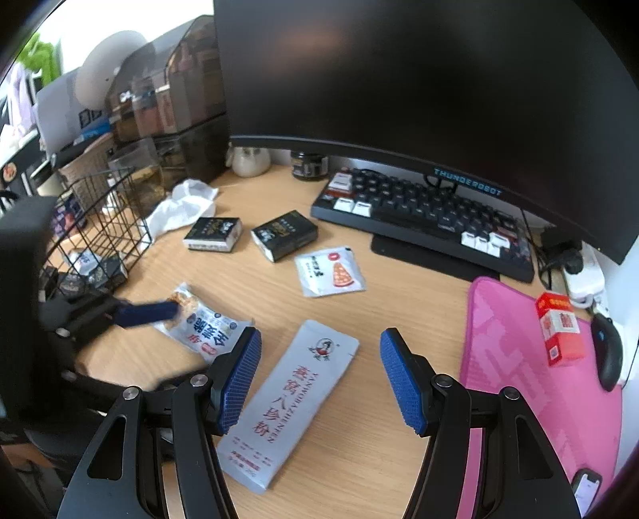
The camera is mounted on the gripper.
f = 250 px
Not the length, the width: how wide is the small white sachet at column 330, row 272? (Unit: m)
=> 0.063 meters
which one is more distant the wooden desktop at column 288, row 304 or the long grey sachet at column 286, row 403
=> the wooden desktop
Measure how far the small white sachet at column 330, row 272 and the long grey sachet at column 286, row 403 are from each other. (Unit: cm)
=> 13.8 centimeters
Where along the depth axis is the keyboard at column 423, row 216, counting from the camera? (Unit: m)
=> 0.283 meters
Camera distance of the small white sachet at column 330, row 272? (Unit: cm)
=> 25.3 centimeters
